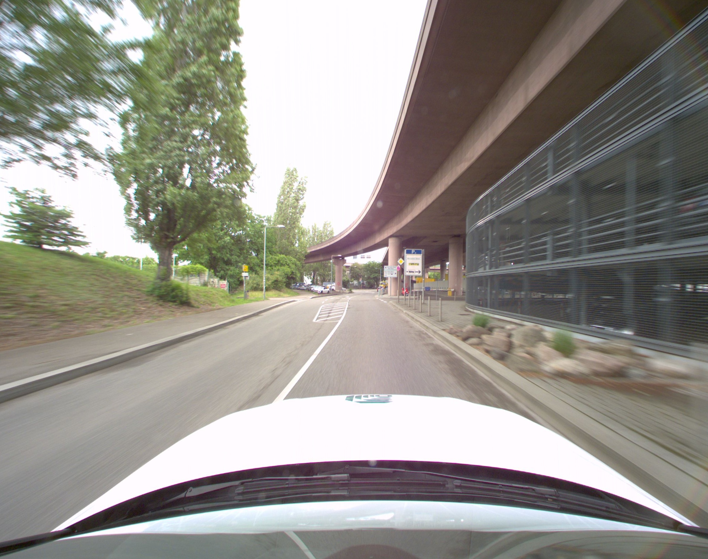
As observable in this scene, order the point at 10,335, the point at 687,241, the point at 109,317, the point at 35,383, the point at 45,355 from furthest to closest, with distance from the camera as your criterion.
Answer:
the point at 109,317, the point at 10,335, the point at 45,355, the point at 687,241, the point at 35,383

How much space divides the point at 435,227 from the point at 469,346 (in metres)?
32.6

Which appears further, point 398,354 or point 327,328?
point 327,328

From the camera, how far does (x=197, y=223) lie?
17620 mm

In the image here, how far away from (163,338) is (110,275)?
11508 mm

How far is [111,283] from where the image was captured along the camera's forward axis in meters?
15.6

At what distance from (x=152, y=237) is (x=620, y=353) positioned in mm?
20748

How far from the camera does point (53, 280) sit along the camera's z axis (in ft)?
41.6

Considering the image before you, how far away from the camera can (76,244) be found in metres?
15.8

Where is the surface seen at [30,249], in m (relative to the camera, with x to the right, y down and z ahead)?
(-15.37, -1.43, 14.38)

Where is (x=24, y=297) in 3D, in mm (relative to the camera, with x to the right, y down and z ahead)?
(-11626, 625, 10627)

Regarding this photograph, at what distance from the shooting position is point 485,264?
13.9m

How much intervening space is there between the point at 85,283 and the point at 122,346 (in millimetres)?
9745

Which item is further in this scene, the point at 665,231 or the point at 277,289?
the point at 277,289

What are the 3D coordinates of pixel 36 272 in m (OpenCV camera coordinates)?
(-13.17, -0.29, 12.52)

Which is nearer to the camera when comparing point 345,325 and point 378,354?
point 378,354

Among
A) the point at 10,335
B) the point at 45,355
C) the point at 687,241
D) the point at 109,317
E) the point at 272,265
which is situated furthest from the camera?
the point at 272,265

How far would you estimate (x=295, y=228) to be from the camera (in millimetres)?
55336

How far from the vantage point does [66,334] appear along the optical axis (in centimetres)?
926

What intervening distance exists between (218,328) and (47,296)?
654 centimetres

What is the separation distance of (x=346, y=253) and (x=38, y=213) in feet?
191

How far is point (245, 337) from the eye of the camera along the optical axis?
928cm

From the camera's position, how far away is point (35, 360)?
5.90 metres
